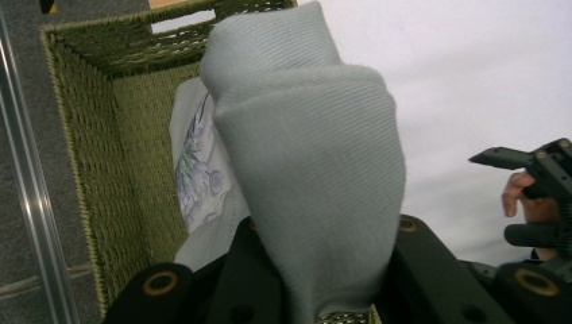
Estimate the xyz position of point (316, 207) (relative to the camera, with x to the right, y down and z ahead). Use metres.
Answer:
(0.006, 0.010, 0.063)

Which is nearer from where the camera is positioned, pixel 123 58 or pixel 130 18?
pixel 130 18

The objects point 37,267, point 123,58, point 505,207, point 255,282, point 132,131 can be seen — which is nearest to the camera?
point 255,282

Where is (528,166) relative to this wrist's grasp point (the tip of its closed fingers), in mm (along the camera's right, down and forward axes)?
(193, -4, 130)

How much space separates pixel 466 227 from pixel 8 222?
1.419 m

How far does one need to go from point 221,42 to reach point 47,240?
1.341 m

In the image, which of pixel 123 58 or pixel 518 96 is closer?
pixel 123 58

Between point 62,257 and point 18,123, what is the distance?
51.5 cm

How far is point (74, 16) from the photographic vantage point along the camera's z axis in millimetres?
1084

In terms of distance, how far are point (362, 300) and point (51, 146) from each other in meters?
1.336

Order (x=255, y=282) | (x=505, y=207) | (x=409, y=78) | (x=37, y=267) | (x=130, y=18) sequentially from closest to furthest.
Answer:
(x=255, y=282) < (x=505, y=207) < (x=130, y=18) < (x=409, y=78) < (x=37, y=267)

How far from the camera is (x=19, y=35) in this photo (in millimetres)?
1082

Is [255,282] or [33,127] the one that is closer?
[255,282]

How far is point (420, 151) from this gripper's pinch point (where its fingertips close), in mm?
363

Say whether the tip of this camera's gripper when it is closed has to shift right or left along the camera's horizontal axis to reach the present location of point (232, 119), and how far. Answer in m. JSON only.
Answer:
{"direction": "left", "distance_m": 0.021}

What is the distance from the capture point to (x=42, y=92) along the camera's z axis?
42.50 inches

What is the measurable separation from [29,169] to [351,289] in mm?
1377

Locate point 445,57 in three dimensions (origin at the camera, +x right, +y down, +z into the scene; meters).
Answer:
(0.238, -0.156, 0.433)

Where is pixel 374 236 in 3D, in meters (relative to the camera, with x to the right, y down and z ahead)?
(0.020, 0.017, 0.065)

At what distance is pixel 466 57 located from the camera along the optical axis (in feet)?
1.426

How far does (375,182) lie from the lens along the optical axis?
6.3 centimetres

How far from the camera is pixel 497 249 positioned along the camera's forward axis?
423 mm

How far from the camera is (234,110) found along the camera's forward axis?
2.47 inches

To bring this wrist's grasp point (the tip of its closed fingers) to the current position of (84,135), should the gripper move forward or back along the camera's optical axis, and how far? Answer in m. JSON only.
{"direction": "forward", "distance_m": 0.198}

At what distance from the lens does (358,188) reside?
62 millimetres

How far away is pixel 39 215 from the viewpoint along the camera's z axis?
1056 millimetres

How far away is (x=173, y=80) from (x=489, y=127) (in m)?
0.463
